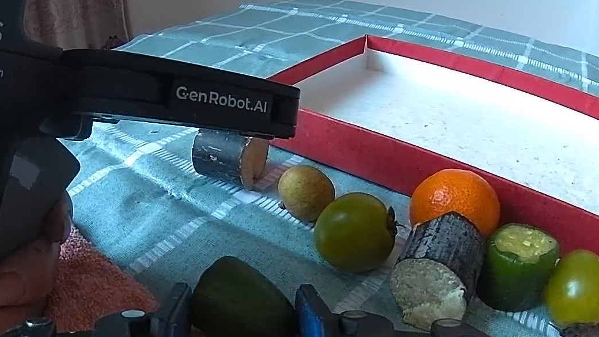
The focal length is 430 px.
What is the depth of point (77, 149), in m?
0.305
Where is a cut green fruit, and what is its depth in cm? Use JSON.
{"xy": [521, 255], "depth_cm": 14.5}
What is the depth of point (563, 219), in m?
0.162
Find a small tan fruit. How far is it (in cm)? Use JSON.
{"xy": [306, 190], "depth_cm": 21.0}
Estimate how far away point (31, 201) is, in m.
0.156
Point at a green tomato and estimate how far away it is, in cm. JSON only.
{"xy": [355, 232], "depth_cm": 17.5}
